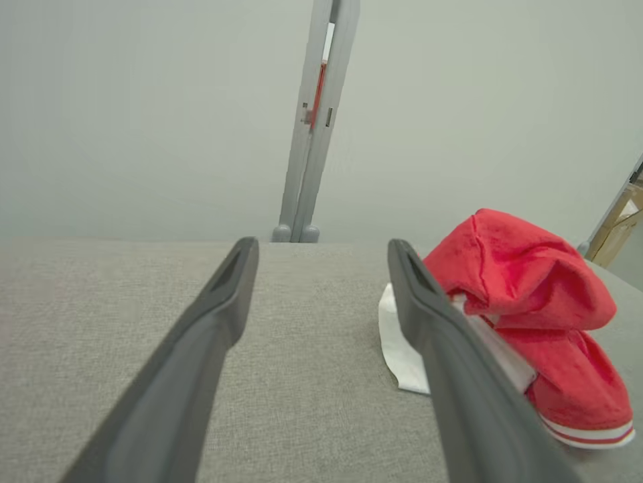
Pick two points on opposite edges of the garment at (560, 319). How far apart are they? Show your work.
True size ≈ 7.4 cm
Opposite edges: (518, 352), (605, 286)
Apparent size = √((605 - 518)² + (352 - 286)²) = 109 px
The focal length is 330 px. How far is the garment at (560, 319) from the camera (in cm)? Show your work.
Distance = focal length · true size / apparent size = 330 · 7.4 / 109 = 22.4 cm
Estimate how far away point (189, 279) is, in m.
0.320
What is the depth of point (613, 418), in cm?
21.1
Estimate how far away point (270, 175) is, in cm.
66.9
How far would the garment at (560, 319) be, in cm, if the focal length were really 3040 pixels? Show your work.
Distance = focal length · true size / apparent size = 3040 · 7.4 / 109 = 206.4 cm
